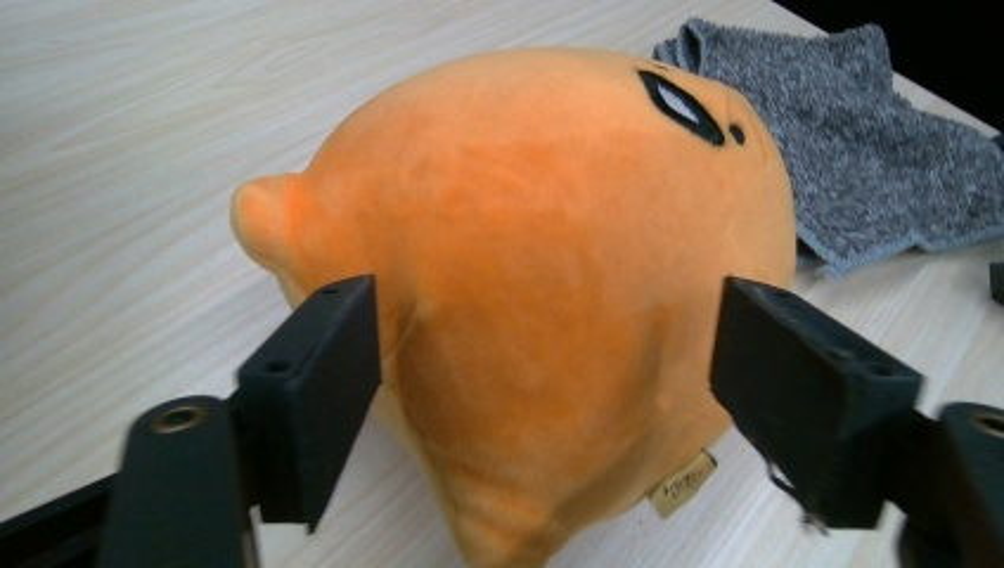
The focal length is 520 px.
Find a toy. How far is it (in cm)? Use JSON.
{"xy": [557, 214], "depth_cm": 9.8}
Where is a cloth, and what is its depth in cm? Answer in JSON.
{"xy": [856, 131], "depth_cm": 26.0}
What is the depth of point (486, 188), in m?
0.099
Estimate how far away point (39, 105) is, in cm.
23.1
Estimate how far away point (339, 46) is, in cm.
27.9
